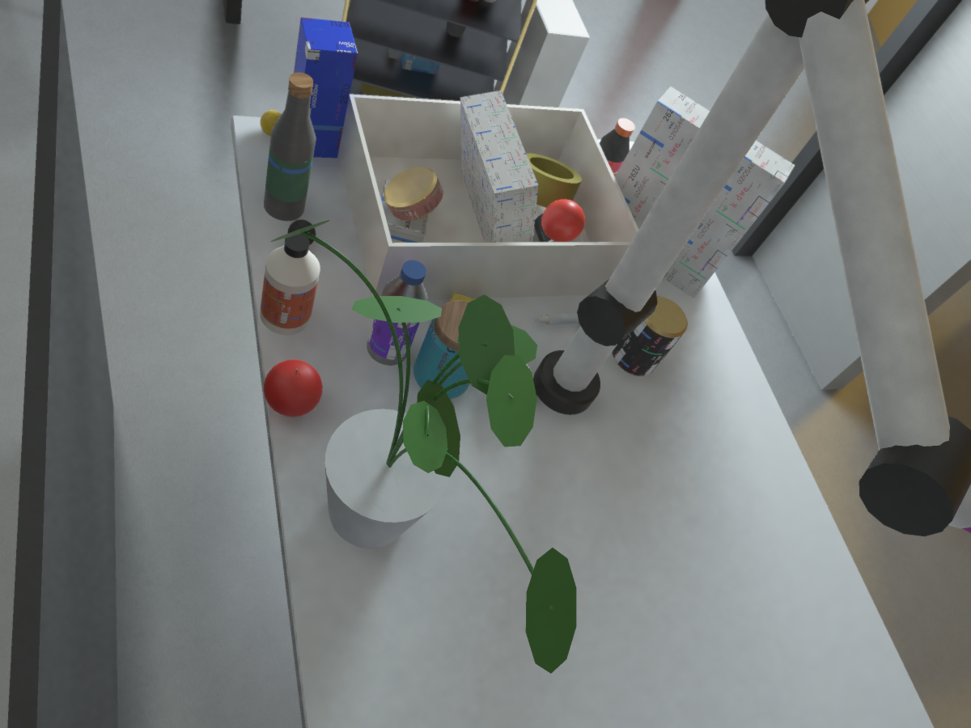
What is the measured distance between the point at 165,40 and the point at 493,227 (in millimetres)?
2003

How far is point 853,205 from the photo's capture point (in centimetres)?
67.6

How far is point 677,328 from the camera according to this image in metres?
1.185

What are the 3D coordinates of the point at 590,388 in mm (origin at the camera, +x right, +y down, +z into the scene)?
(148, 35, 1175)

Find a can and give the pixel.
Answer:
(413, 193)

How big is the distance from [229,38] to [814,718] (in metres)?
2.662

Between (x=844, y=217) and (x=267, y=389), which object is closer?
(x=844, y=217)

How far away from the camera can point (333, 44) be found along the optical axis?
1.175 metres

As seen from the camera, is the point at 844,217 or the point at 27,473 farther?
the point at 27,473

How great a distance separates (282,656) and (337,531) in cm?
91.1

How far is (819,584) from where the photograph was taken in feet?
3.751

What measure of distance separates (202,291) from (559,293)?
49.18 inches

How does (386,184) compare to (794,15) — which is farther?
(386,184)

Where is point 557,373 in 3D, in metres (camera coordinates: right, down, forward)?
(0.101, 0.013, 1.158)

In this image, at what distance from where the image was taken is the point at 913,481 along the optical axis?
0.643 m

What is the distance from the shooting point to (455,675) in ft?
3.056

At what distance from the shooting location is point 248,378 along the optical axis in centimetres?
209.5

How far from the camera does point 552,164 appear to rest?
1366 millimetres
